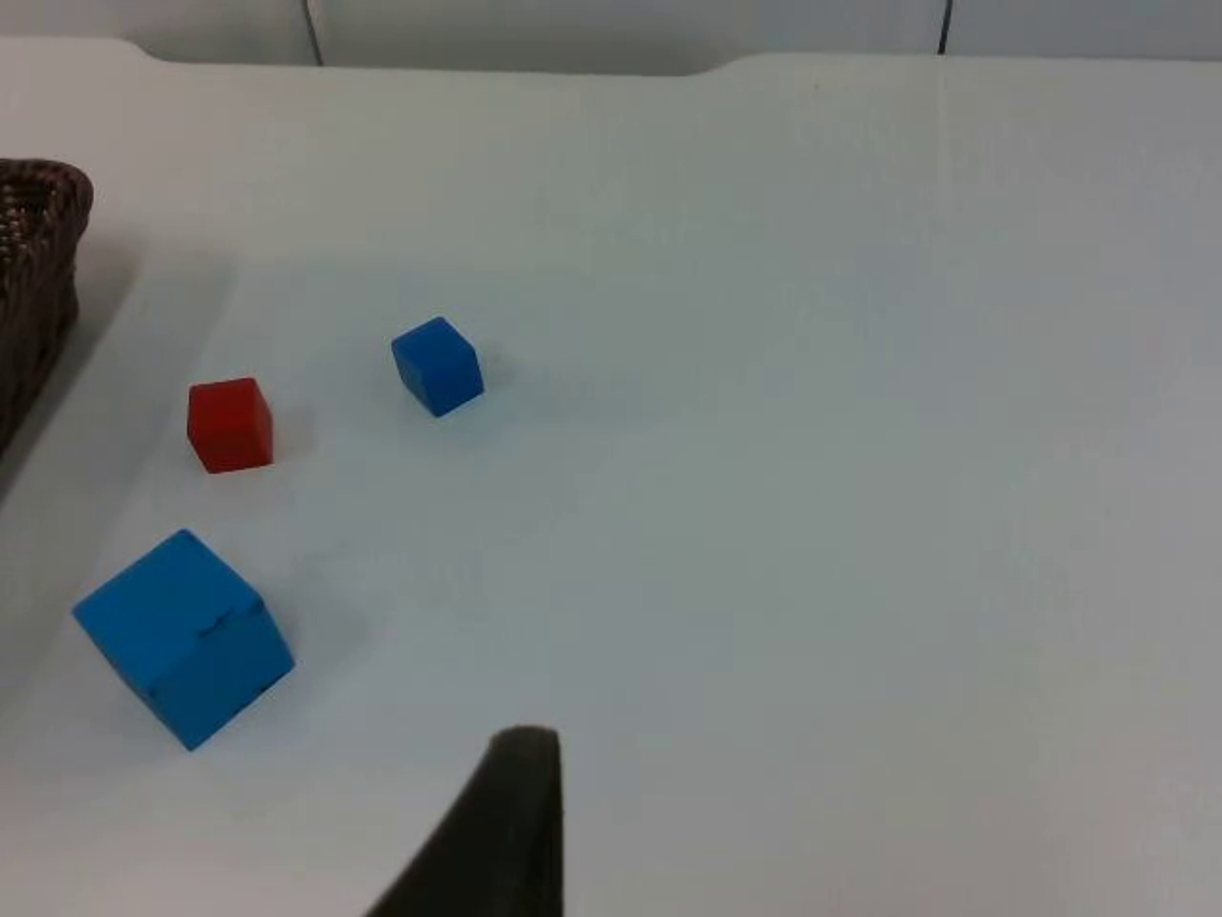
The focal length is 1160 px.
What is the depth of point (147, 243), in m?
0.639
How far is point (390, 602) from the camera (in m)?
0.474
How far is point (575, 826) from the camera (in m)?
0.407
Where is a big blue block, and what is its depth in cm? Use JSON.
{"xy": [180, 625], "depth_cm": 41.3}
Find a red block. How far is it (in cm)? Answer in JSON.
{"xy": [226, 411], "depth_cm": 51.2}
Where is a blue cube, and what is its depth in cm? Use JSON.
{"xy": [440, 367], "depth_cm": 52.6}
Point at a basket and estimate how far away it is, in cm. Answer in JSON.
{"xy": [44, 195], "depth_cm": 56.6}
